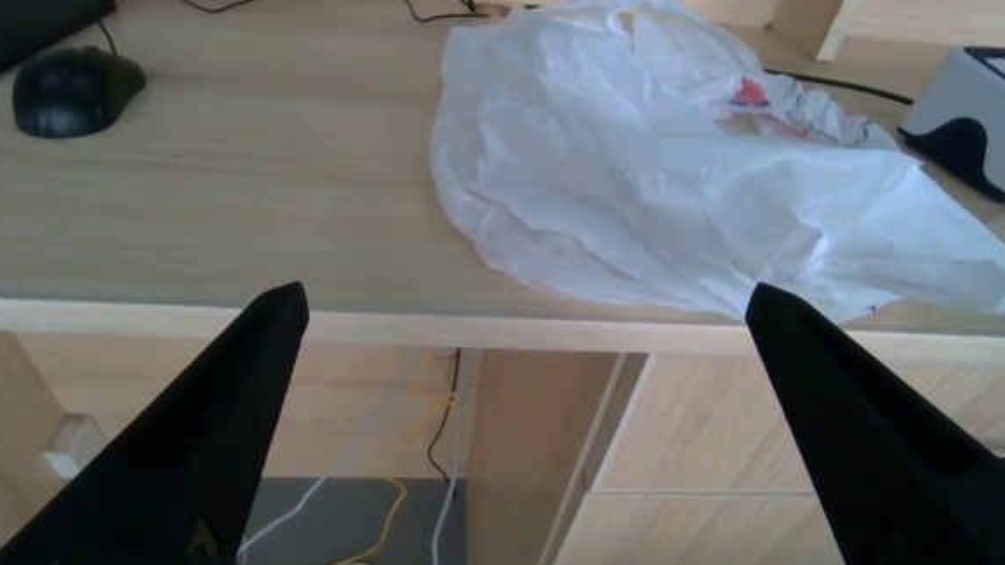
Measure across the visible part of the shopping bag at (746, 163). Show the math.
True size ≈ 25.3 cm
Opposite edges: (433, 128), (938, 185)
Size in the image = √((938 - 433)² + (185 - 128)²) = 508 px
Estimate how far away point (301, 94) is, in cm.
41.4
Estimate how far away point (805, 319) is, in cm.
11.4
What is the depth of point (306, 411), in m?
1.082
